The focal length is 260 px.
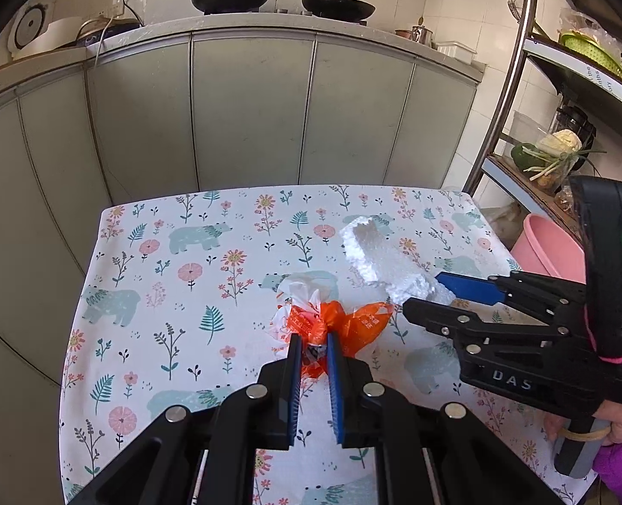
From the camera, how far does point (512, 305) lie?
151mm

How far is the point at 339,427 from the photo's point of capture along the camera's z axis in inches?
2.47

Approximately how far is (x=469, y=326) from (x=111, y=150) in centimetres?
105.5

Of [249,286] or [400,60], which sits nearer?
[249,286]

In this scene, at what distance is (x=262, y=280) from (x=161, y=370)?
109mm

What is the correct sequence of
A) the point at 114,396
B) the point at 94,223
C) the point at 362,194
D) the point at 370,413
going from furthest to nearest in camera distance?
the point at 94,223, the point at 362,194, the point at 114,396, the point at 370,413

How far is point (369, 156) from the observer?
104.0 cm

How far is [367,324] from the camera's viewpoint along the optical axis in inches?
4.93

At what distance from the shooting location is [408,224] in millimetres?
302

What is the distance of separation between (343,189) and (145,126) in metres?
0.788

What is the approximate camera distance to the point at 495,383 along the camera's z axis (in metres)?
0.089

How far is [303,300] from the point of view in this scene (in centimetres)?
13.6

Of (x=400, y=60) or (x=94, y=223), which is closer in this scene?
(x=94, y=223)

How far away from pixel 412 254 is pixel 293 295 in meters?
0.172

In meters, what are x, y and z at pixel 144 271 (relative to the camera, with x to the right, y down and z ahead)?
(-0.151, 0.014, 0.205)

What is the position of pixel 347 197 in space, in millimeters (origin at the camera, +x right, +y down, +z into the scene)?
(43, -67, 310)

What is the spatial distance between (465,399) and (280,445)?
169mm

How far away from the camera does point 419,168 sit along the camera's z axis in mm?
1143

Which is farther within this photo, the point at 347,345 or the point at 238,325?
the point at 238,325

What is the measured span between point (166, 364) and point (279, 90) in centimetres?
87.1

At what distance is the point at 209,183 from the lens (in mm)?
931

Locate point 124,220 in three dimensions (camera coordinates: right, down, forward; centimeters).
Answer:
(-20.7, -4.0, 24.1)

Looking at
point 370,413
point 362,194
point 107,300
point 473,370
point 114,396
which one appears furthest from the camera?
point 362,194
